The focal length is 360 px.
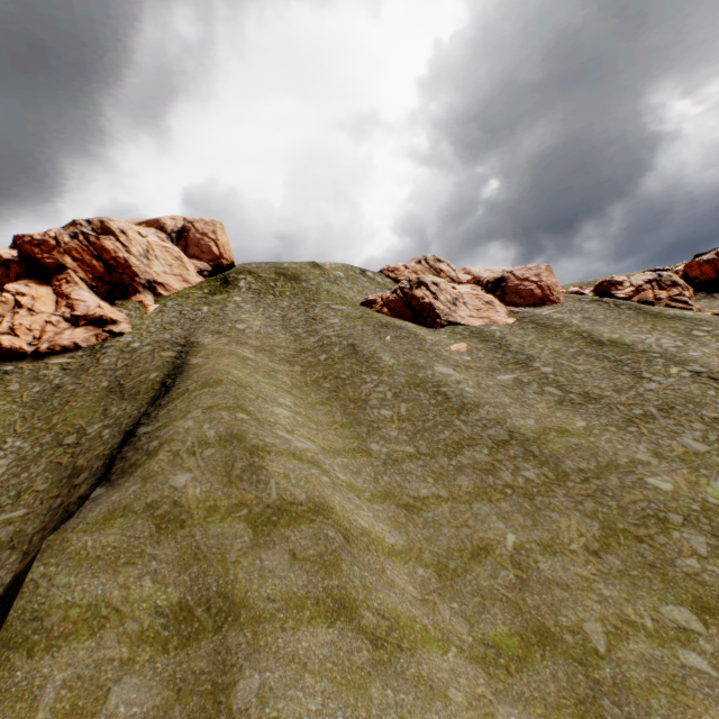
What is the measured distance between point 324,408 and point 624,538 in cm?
1727

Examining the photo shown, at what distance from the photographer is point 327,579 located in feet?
38.2

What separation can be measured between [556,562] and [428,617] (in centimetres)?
624

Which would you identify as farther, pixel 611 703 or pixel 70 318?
pixel 70 318

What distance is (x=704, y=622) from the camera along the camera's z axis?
12.4 m

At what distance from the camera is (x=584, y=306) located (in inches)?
1626

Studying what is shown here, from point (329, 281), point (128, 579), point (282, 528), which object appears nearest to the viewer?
point (128, 579)

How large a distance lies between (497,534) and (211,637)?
38.2 ft

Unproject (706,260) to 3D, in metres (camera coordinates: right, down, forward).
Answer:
(48.23, -13.84, 50.03)

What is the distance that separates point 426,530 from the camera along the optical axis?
51.4 feet

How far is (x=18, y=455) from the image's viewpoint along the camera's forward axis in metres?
23.4

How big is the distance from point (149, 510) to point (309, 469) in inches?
244

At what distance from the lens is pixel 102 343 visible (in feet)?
120

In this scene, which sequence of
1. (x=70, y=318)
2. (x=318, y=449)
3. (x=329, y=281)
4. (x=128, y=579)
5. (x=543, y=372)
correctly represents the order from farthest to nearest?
(x=329, y=281) → (x=70, y=318) → (x=543, y=372) → (x=318, y=449) → (x=128, y=579)

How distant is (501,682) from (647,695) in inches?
166

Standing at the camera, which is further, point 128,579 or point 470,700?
point 128,579

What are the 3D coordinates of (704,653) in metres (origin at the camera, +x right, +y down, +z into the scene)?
(11.19, 9.52, 11.65)

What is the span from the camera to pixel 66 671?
29.0ft

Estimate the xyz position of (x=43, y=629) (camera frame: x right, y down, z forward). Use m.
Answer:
(-8.37, 7.15, 9.52)

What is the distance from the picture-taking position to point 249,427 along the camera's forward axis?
690 inches

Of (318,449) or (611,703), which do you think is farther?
(318,449)

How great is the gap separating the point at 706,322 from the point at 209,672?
4526 cm

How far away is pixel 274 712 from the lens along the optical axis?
8102 millimetres
